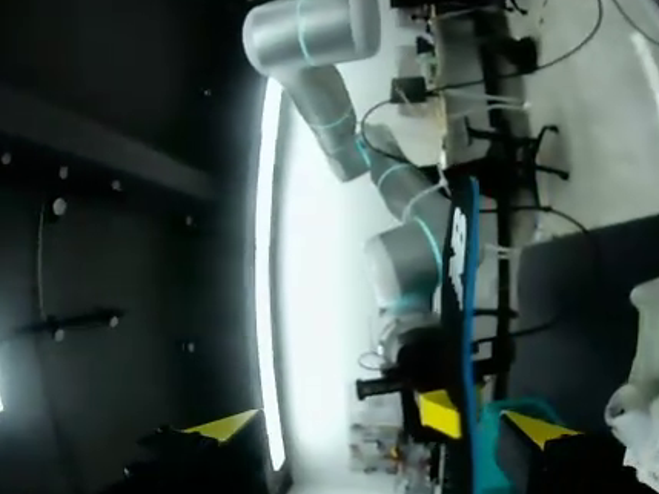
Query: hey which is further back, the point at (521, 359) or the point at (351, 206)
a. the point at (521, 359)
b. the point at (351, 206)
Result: b
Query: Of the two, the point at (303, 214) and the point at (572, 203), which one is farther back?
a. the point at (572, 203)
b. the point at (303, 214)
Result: b
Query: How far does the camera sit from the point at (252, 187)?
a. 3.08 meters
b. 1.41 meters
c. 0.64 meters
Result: a
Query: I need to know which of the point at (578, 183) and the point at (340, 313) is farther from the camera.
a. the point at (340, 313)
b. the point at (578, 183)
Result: a
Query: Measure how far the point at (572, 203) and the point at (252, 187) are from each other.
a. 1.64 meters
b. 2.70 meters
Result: b
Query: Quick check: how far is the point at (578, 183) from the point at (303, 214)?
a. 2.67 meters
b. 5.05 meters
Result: a
